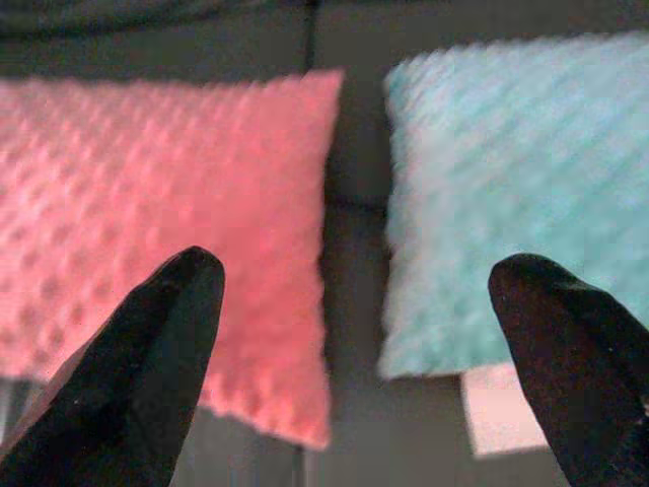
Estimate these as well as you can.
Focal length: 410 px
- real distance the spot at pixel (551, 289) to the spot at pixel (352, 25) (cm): 42.3
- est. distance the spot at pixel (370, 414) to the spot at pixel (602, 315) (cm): 20.3
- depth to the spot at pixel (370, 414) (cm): 24.9
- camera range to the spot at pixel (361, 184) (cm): 32.4
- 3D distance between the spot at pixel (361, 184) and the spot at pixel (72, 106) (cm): 20.6
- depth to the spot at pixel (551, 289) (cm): 8.0
